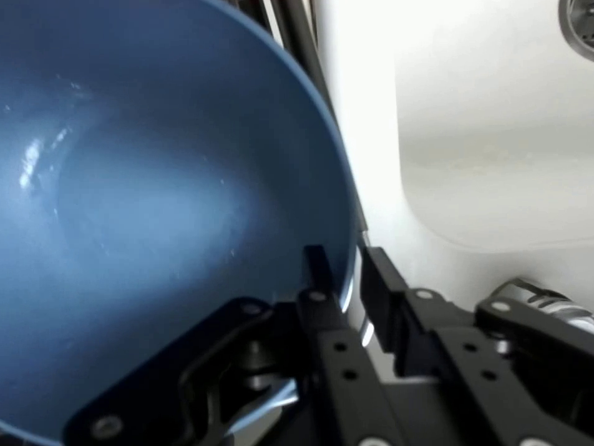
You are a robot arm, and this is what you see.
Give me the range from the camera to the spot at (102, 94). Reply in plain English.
The spot at (102, 94) lies at roughly 21.0 cm from the camera.
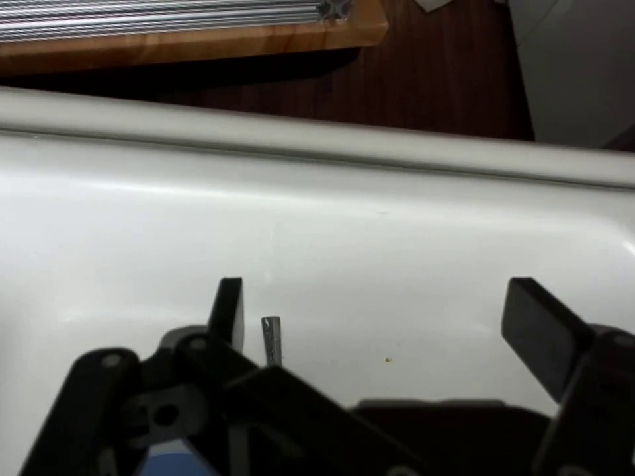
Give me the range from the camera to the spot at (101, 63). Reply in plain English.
The spot at (101, 63) lies at roughly 48.8 cm from the camera.
